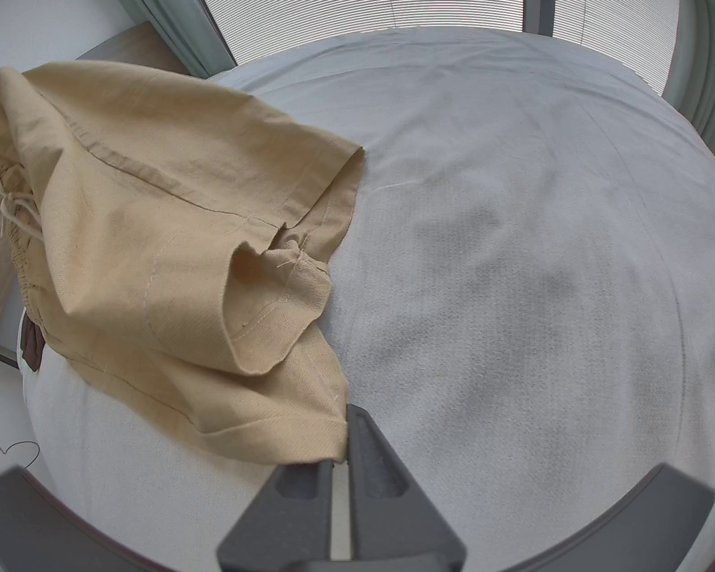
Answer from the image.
How much distance lies between the surface at 345,267 and the surface at 513,362, point to point? ~10.3 cm.
Could you check which is nearer to the camera, the surface at 345,267 or the surface at 460,89? The surface at 345,267.
Looking at this photo, what's the depth of the surface at 168,137? ~13.0 cm.
